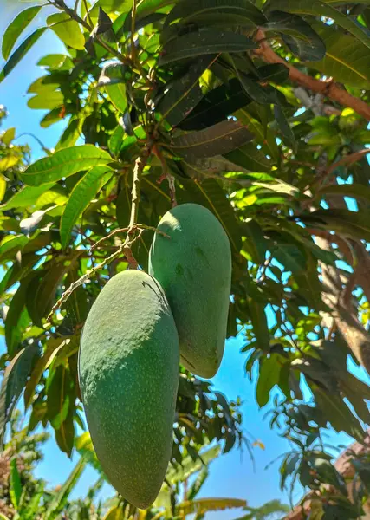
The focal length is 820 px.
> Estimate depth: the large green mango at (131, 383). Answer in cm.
51.0 centimetres
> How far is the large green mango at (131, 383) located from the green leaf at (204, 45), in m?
0.343 metres
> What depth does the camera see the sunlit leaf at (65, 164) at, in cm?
78.7 centimetres
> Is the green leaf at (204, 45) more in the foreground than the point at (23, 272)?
yes
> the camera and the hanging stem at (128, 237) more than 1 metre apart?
no
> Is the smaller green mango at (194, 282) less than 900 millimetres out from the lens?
yes
